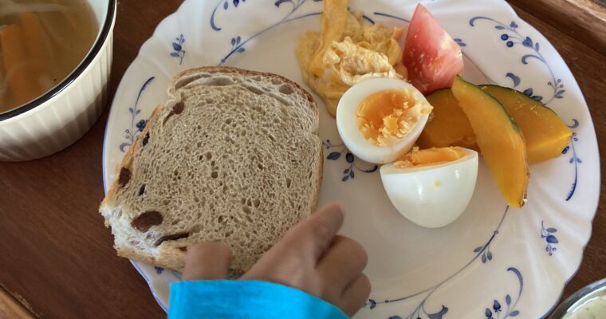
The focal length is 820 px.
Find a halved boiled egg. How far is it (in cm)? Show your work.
Location: (431, 184)
Edge pixels: (387, 195), (477, 172)
Size in the image = sqrt((477 - 387)^2 + (195 - 172)^2) = 93 px
True size: about 4.4 cm
Depth = focal length * true size / size in the image = 820 * 4.4 / 93 = 38.8 cm
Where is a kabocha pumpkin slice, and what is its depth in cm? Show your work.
Location: (497, 140)
Edge pixels: (460, 76), (524, 201)
Size in the image = sqrt((524 - 460)^2 + (201 - 76)^2) = 140 px
True size: about 6.7 cm
Depth = focal length * true size / size in the image = 820 * 6.7 / 140 = 39.2 cm
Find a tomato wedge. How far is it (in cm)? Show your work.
Location: (430, 53)
Edge pixels: (419, 4), (438, 88)
Size in the image = sqrt((438 - 419)^2 + (88 - 4)^2) = 86 px
True size: about 4.4 cm
Depth = focal length * true size / size in the image = 820 * 4.4 / 86 = 42.0 cm
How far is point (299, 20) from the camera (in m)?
0.439
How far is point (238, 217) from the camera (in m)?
0.387
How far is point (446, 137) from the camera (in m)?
0.410
